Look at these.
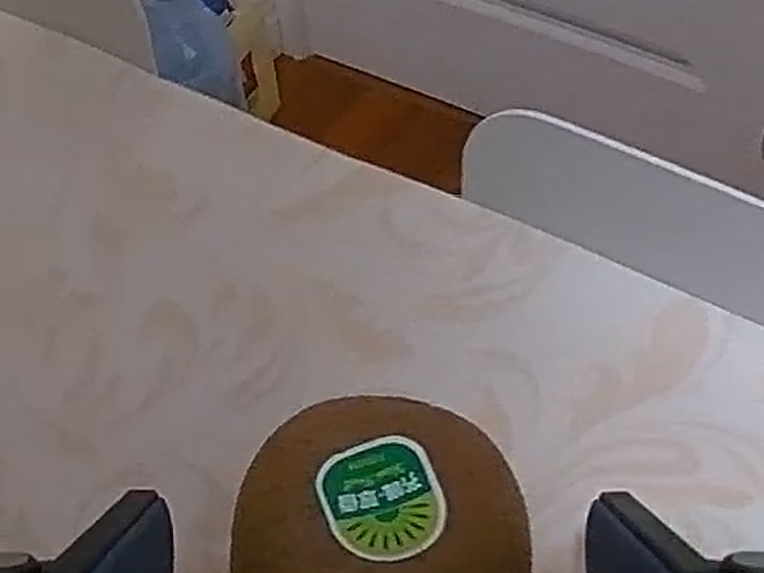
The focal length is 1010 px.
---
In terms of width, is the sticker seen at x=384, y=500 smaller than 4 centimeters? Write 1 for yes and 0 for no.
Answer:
1
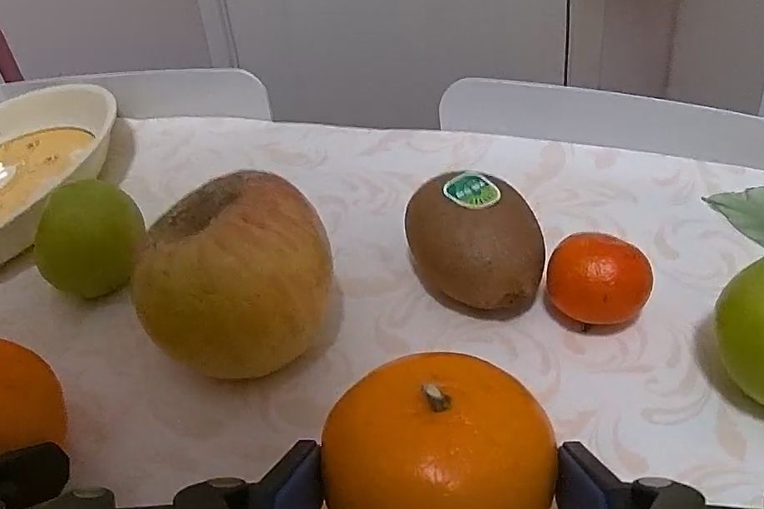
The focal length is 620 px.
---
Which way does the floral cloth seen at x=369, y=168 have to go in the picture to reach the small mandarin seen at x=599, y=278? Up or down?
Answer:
down
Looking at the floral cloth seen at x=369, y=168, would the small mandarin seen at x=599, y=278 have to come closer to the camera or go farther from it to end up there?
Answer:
farther
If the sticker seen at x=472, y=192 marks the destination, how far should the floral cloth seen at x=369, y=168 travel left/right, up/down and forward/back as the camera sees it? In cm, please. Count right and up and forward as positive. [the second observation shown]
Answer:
(4.7, -2.8, -7.9)
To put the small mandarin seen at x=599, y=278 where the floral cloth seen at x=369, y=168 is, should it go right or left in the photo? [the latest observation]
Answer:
left
